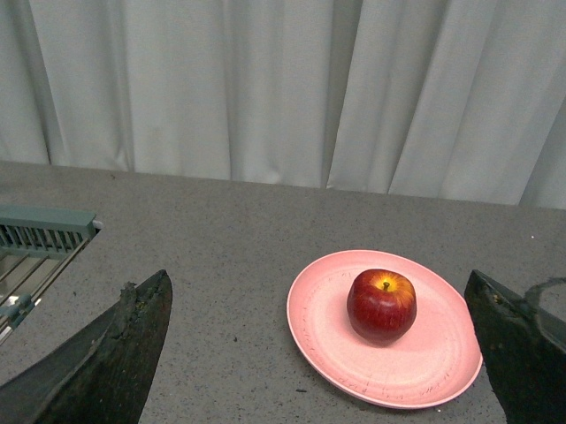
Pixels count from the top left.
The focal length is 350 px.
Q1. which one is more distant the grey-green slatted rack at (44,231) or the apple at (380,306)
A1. grey-green slatted rack

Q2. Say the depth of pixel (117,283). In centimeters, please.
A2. 48.3

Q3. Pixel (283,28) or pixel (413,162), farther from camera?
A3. pixel (413,162)

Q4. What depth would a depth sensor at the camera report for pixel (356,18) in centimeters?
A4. 57.8

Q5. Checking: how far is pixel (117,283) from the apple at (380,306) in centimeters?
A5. 34.9

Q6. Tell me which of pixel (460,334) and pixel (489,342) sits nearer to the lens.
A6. pixel (489,342)

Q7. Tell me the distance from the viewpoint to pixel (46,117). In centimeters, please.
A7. 73.0

